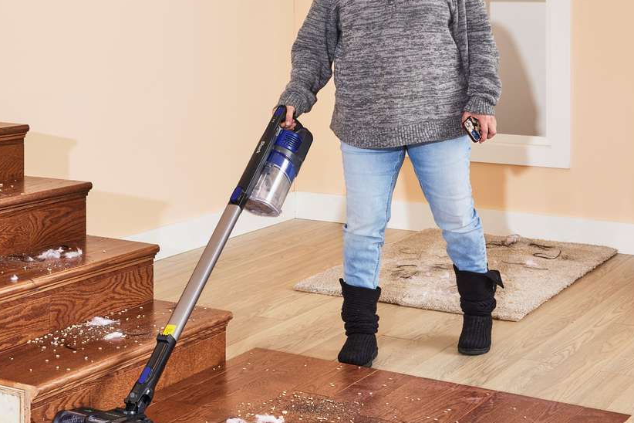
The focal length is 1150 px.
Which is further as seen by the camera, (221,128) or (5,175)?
(221,128)

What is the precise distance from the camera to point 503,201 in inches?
188

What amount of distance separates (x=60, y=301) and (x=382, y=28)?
1061mm

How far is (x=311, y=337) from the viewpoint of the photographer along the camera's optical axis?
336 cm

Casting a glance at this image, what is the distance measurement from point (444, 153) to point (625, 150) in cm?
176

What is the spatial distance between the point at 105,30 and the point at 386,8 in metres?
1.44

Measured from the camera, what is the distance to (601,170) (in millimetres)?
4579

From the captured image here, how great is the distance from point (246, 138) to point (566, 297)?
164 cm

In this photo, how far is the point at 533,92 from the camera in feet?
19.9

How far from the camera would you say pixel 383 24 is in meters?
2.95

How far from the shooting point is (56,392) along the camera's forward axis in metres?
2.48

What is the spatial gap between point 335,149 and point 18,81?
1.77m

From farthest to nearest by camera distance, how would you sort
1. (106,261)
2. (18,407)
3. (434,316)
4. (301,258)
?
1. (301,258)
2. (434,316)
3. (106,261)
4. (18,407)

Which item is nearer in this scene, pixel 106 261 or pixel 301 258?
pixel 106 261

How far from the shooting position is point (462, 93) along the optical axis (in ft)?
9.95

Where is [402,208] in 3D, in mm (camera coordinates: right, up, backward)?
(366, 16, -4989)

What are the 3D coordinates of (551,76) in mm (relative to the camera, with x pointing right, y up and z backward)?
(928, 536, -4590)

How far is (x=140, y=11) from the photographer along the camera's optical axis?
420cm

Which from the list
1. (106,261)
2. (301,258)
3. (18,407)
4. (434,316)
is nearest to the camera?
(18,407)

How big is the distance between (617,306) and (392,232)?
53.3 inches

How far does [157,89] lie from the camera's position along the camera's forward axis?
432 cm

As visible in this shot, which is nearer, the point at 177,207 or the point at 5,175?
the point at 5,175

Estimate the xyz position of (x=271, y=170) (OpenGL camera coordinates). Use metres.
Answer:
(-0.11, 0.10, -2.70)
